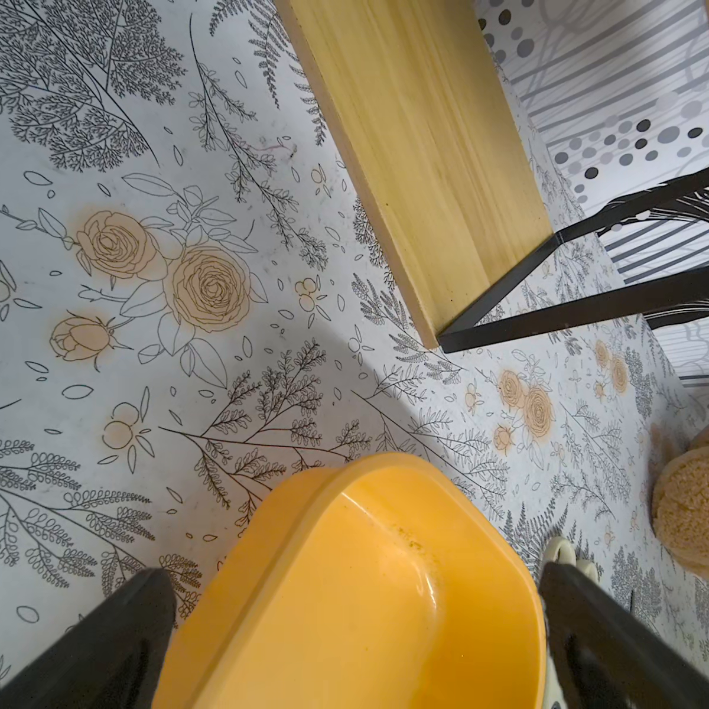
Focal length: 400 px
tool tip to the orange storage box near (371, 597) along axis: 7.4 cm
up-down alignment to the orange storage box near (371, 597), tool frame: 11.6 cm down
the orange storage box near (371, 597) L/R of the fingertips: Right
